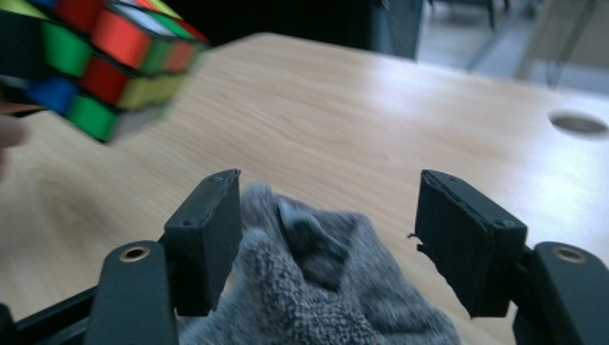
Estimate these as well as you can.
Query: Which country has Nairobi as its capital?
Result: Kenya
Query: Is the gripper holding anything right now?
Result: No, its jaws are open and don't appear to be gripping anything.
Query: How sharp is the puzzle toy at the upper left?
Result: Blurry and out of focus
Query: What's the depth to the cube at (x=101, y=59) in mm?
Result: about 122 mm
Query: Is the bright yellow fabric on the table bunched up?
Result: The fabric is bunched up, but it is grey rather than bright yellow.
